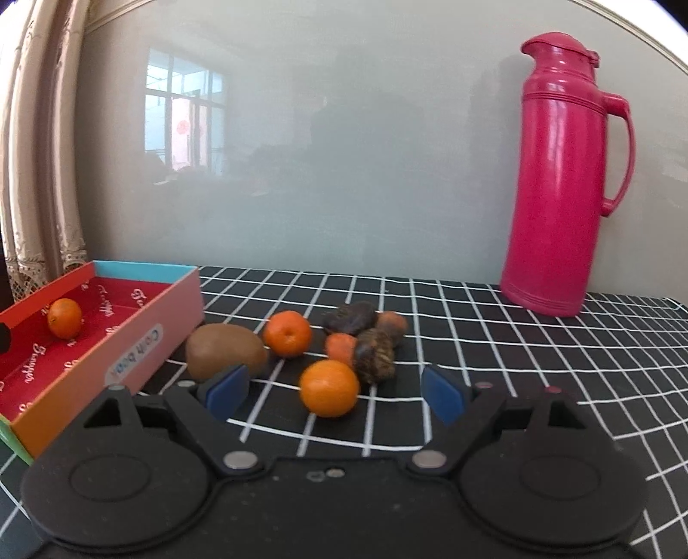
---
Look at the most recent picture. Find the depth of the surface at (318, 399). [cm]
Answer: 19.1
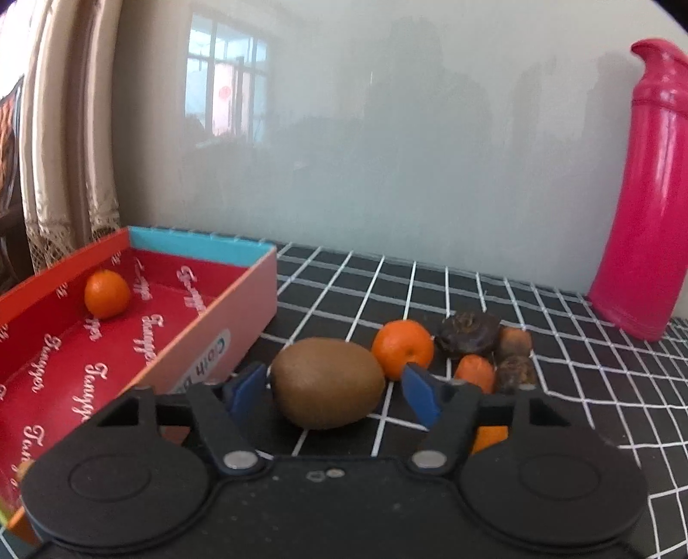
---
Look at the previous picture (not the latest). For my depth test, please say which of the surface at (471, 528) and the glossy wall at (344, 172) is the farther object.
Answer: glossy wall at (344, 172)
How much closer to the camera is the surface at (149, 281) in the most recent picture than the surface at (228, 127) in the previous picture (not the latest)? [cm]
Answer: 14.6
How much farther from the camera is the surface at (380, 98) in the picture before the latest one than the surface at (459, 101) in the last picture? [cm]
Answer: 7.3
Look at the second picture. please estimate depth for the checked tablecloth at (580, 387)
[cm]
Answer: 19.1
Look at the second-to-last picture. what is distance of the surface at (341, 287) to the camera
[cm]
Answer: 40.6
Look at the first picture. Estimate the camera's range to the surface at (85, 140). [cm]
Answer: 44.9
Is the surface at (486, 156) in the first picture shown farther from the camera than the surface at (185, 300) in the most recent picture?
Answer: Yes
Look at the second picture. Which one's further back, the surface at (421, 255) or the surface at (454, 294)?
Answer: surface at (421, 255)
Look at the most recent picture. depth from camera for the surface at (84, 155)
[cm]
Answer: 37.6
